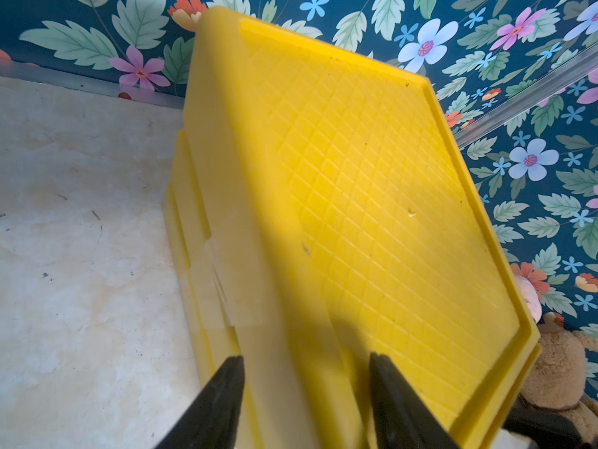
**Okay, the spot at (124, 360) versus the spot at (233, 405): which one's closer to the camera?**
The spot at (233, 405).

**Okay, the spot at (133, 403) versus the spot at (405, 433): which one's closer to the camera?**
The spot at (405, 433).

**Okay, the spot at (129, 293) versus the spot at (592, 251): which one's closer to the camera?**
The spot at (129, 293).

